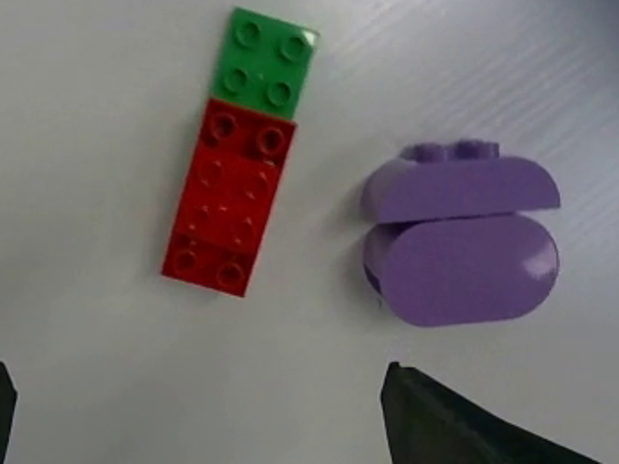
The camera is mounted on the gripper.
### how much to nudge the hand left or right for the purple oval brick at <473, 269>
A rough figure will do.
That's 4 inches to the right.

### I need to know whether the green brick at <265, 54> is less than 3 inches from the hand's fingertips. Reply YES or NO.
NO.

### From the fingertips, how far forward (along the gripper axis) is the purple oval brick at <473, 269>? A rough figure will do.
About 3 inches along the axis.

